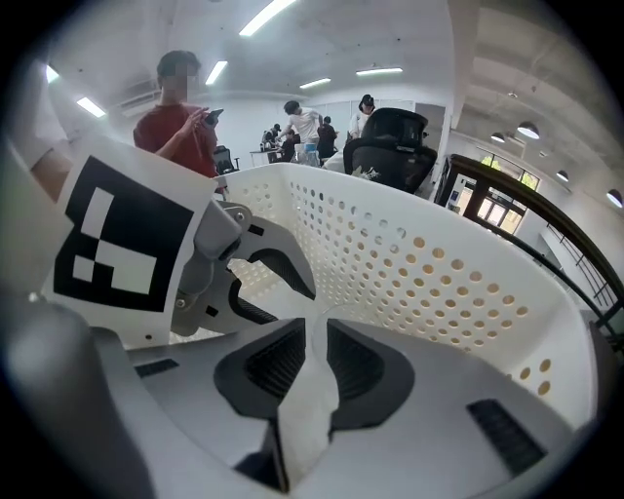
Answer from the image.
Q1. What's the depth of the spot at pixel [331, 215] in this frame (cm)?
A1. Around 16.1 centimetres.

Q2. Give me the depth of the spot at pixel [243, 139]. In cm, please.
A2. Maybe 378.1 centimetres.

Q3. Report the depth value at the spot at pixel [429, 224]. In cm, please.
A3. The spot at pixel [429, 224] sits about 8.9 centimetres away.

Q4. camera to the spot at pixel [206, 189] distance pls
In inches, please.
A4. About 2.3 inches from the camera.

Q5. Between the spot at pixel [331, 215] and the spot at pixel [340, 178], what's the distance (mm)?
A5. approx 43 millimetres

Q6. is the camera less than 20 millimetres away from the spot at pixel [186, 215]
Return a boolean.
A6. False

